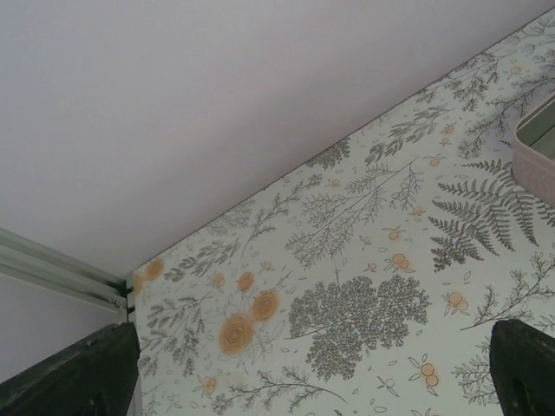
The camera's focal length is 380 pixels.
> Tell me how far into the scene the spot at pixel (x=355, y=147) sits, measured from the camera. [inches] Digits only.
16.8
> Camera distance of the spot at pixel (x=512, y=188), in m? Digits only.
0.317
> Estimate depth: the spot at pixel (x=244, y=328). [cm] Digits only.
37.9
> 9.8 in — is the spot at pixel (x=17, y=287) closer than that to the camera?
no
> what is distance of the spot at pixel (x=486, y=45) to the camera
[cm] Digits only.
41.3
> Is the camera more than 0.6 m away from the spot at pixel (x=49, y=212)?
no
